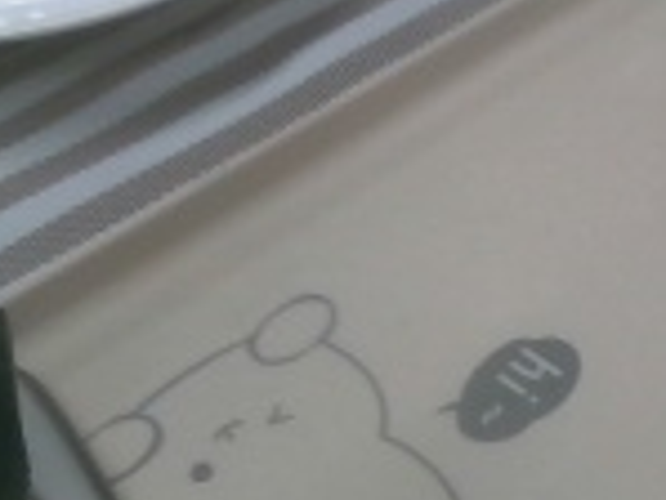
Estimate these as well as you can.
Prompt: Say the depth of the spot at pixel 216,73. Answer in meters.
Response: 0.274

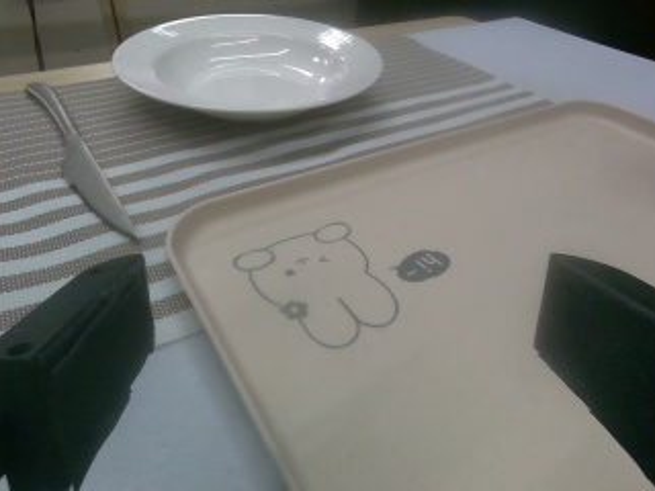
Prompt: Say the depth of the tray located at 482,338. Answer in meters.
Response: 0.198

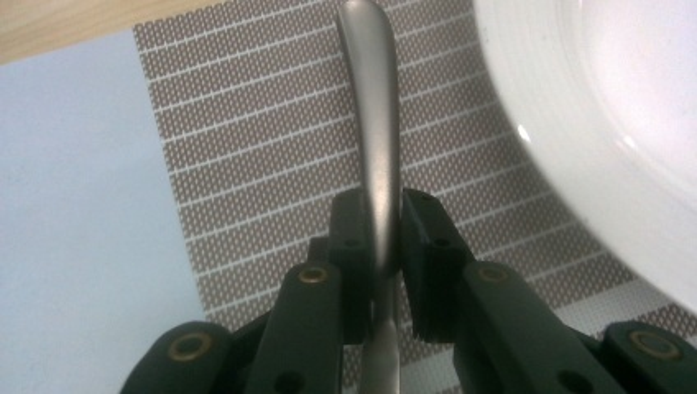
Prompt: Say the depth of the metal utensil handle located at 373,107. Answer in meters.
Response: 0.096

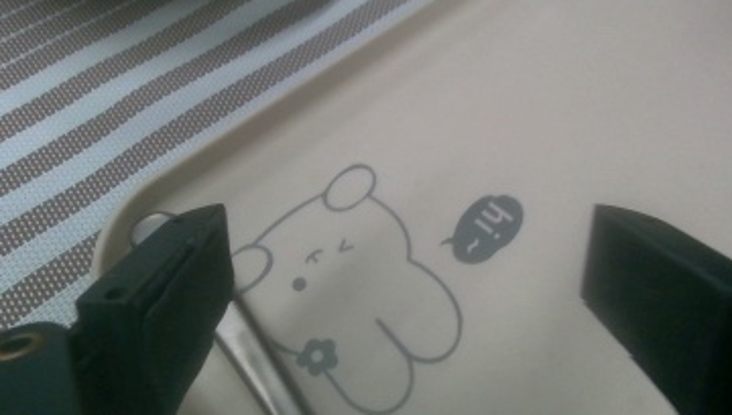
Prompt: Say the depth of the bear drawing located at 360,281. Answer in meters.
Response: 0.146

